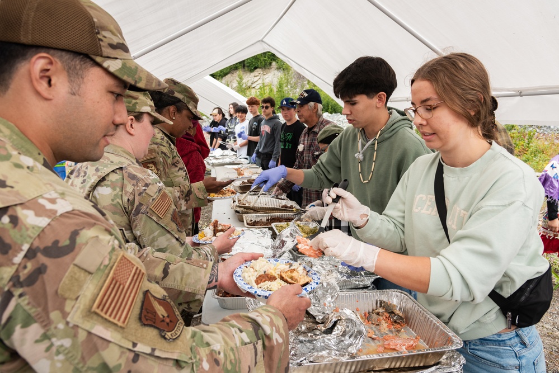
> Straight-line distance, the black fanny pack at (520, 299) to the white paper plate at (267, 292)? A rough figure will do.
~64 centimetres
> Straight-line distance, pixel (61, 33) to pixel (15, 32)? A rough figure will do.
~7 centimetres
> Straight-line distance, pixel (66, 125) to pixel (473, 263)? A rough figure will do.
~90 centimetres
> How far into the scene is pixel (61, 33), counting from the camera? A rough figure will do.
~64 centimetres
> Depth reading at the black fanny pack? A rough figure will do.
~99 centimetres
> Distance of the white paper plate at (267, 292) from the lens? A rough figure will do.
~109 centimetres
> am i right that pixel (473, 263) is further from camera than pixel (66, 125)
yes
